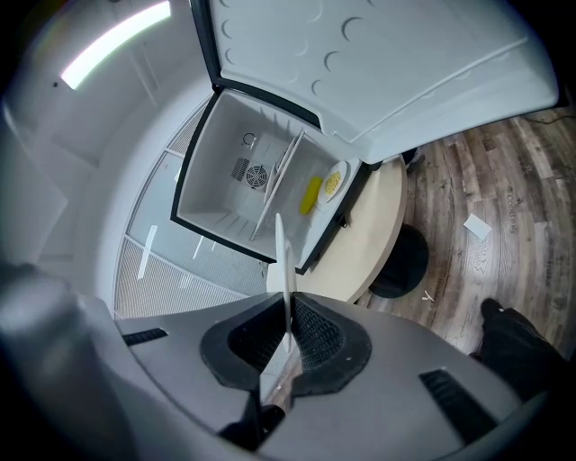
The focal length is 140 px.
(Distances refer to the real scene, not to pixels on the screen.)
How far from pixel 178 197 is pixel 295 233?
1.431ft

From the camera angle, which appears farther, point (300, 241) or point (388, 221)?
point (300, 241)

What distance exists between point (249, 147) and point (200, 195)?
0.26 meters

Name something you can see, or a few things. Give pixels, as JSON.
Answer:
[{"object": "plate", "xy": [281, 252]}]

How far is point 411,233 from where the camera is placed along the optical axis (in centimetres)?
74.6

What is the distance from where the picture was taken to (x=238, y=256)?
1.31 m

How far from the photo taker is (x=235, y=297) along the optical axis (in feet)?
4.23

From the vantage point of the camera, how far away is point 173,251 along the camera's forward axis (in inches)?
45.36

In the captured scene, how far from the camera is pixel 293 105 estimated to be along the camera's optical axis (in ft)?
0.75

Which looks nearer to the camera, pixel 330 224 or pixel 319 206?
pixel 330 224

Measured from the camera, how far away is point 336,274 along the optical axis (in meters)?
0.33

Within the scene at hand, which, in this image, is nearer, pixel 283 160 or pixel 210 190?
pixel 283 160

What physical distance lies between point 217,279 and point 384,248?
1.46 metres

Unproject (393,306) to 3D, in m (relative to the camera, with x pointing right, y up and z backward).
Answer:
(0.678, -0.520, -0.681)

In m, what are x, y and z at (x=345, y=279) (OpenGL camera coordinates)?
(0.129, -0.122, -0.290)

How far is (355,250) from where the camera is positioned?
0.987 feet

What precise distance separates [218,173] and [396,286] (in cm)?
113.6

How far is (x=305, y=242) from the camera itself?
44.4cm
